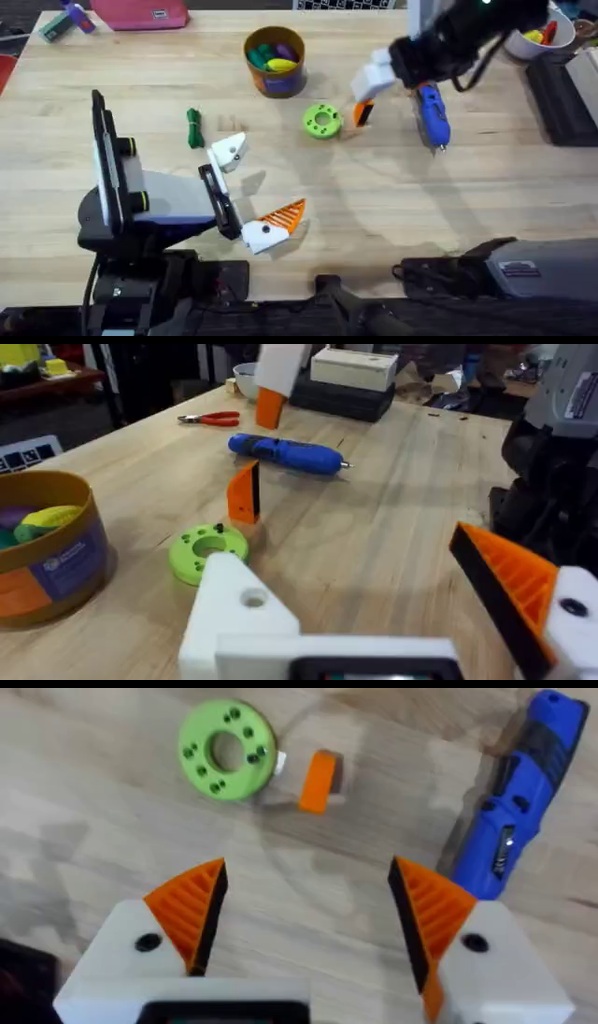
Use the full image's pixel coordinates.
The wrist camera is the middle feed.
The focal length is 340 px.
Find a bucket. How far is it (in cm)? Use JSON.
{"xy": [46, 546], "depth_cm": 27.9}
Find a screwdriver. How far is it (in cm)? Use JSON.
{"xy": [284, 454], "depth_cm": 56.6}
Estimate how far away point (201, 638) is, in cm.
10.8
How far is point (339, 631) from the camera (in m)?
0.330
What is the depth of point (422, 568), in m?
0.405
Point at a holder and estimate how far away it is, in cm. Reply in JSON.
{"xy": [187, 562], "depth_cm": 36.6}
